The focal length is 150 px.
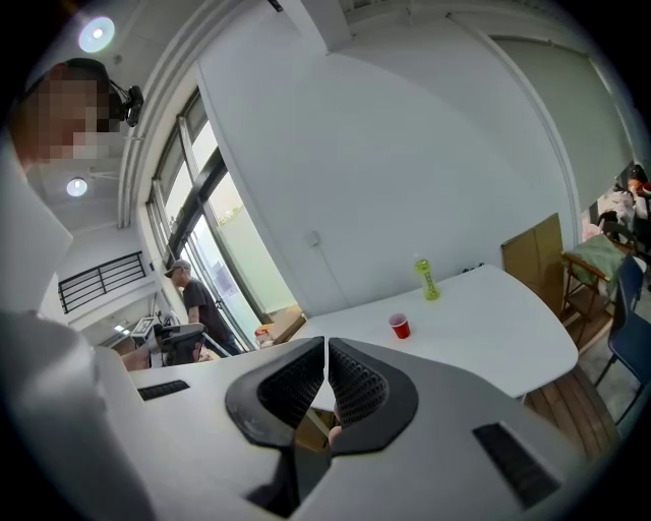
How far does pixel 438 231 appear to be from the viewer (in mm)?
733

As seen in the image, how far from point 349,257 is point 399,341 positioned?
0.56m

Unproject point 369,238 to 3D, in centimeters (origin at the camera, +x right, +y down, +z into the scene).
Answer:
(24.5, -12.7, 87.0)

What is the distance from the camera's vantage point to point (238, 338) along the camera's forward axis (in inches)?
88.20

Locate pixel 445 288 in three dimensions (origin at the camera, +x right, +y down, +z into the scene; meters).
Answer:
(0.528, 0.126, 0.590)

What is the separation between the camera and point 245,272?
1.79m

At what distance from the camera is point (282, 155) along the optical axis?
0.89m

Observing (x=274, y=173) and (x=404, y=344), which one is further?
(x=274, y=173)

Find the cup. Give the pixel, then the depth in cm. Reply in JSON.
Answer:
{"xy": [399, 327], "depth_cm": 47.0}

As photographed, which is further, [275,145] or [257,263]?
[257,263]

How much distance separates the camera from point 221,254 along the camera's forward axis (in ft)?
5.70

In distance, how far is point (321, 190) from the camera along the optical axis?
882mm

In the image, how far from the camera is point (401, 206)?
0.77 meters

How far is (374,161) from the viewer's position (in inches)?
29.16

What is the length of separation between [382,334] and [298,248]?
0.74 meters

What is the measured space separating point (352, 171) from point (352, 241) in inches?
16.07

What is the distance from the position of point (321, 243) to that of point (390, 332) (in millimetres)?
642

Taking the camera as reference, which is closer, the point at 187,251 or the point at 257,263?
the point at 257,263
